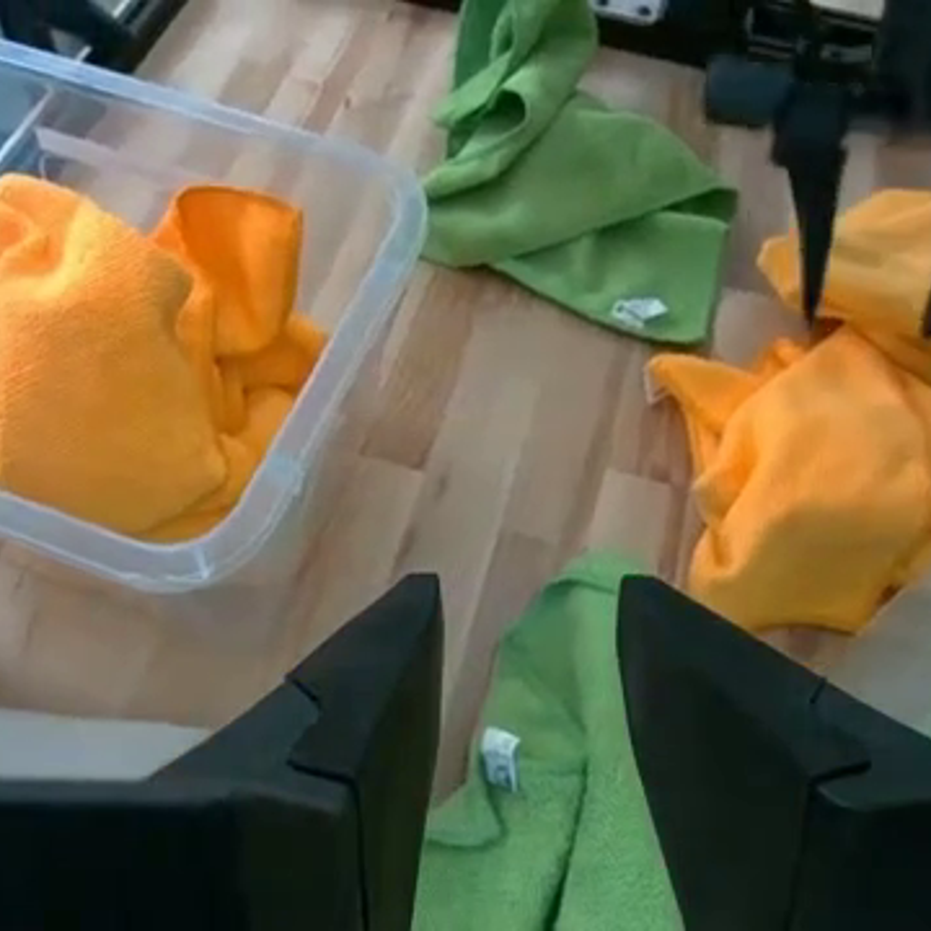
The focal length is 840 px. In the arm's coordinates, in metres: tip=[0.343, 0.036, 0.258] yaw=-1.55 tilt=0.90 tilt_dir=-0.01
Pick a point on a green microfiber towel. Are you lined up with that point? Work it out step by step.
Green microfiber towel: at (575, 197)
Spot straight below the gripper: (472, 856)
Error right in the image: about 0.062 m
Error up in the image: about 0.352 m
Image right, in the arm's axes = (cos(yaw), sin(yaw)) = (cos(-1.55), sin(-1.55)) = (0.021, -1.000)
Image up, in the arm's axes = (-sin(yaw), cos(yaw)) = (1.000, 0.021)
Move = error right * image right + error up * image up = 0.062 * (0.021, -1.000) + 0.352 * (1.000, 0.021) = (0.353, -0.055) m
Target = tip + move = (0.343, 0.036) + (0.353, -0.055) = (0.696, -0.019) m
Distance to move = sqrt(0.353^2 + (-0.055)^2) = 0.357 m
Lined up (within 0.02 m)? 0.357 >= 0.02, so no
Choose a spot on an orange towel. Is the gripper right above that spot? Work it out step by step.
Orange towel: at (839, 453)
Spot straight below the gripper: (472, 856)
Error right in the image: about 0.164 m
Error up in the image: about 0.162 m
Image right, in the arm's axes = (cos(yaw), sin(yaw)) = (cos(-1.55), sin(-1.55)) = (0.021, -1.000)
Image up, in the arm's axes = (-sin(yaw), cos(yaw)) = (1.000, 0.021)
Move = error right * image right + error up * image up = 0.164 * (0.021, -1.000) + 0.162 * (1.000, 0.021) = (0.165, -0.161) m
Target = tip + move = (0.343, 0.036) + (0.165, -0.161) = (0.508, -0.125) m
Distance to move = sqrt(0.165^2 + (-0.161)^2) = 0.231 m
Lined up (within 0.02 m)? 0.231 >= 0.02, so no
